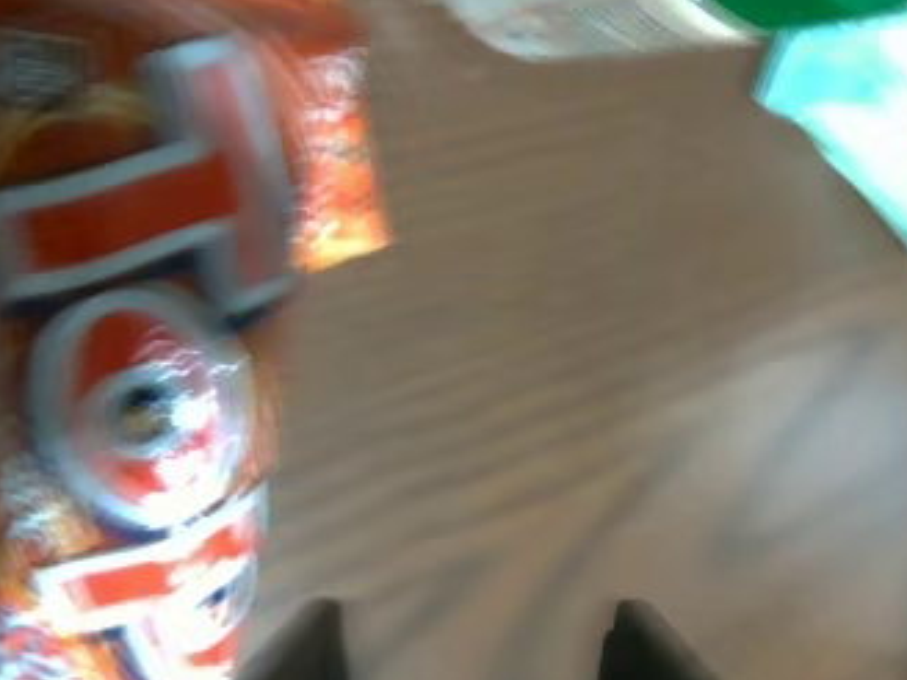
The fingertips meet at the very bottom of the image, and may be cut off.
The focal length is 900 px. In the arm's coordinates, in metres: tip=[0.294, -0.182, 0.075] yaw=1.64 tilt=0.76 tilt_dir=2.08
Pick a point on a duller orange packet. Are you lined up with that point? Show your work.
Duller orange packet: pixel (172, 150)
Spot straight below the gripper: (247, 518)
Offset right in the picture ≈ -0.012 m
Offset up in the picture ≈ 0.052 m
Picture right, in the arm's axes = (cos(yaw), sin(yaw)) = (cos(1.64), sin(1.64)) = (-0.069, 0.998)
Picture up, in the arm's axes = (-sin(yaw), cos(yaw)) = (-0.998, -0.069)
Move = offset right × picture right + offset up × picture up = -0.012 × (-0.069, 0.998) + 0.052 × (-0.998, -0.069) = (-0.051, -0.016) m
New position = tip + move = (0.294, -0.182) + (-0.051, -0.016) = (0.243, -0.198) m
Distance to move = √((-0.051)² + (-0.016)²) = 0.053 m
Lined up (within 0.02 m)? 0.053 ≥ 0.02, so no
